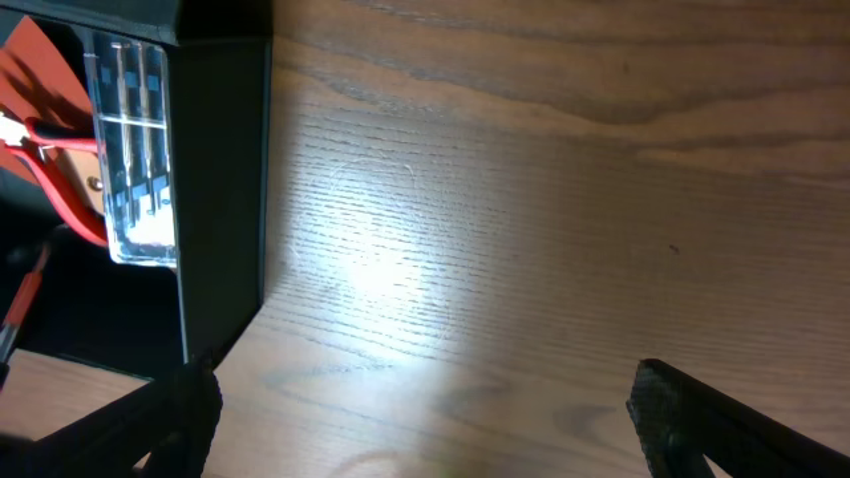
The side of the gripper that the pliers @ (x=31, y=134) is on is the left.
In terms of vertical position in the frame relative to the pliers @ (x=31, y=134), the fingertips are further down.
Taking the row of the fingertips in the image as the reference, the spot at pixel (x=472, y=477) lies below it.
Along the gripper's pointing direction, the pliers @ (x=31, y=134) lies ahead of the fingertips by 6.2 inches.
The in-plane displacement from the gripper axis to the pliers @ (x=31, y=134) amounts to 8.2 inches left and 1.0 inches up.
